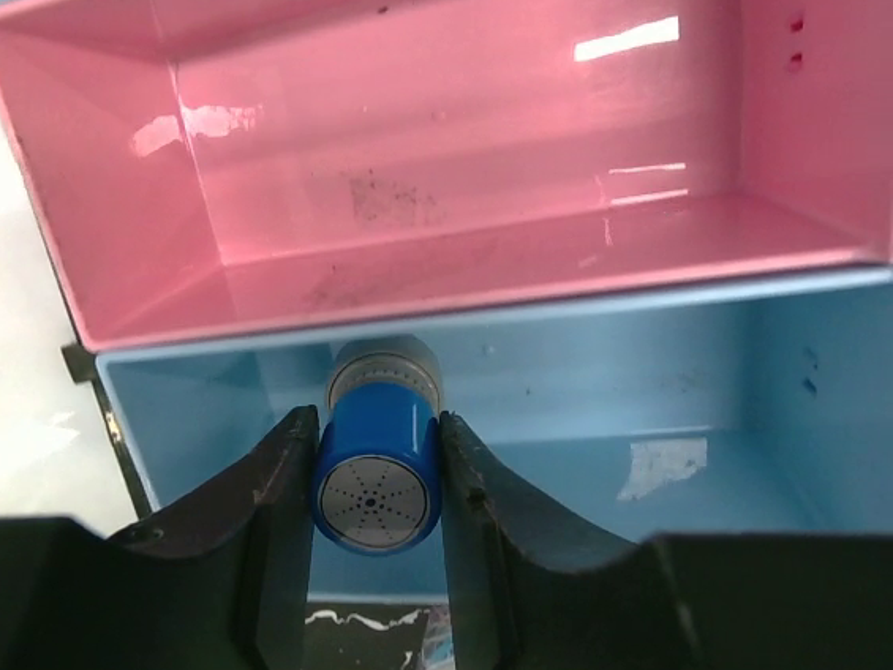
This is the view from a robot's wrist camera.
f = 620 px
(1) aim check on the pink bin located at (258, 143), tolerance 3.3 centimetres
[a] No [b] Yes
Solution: a
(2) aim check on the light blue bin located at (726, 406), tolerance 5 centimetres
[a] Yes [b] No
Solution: b
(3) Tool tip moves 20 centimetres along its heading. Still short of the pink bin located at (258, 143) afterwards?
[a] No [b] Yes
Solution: a
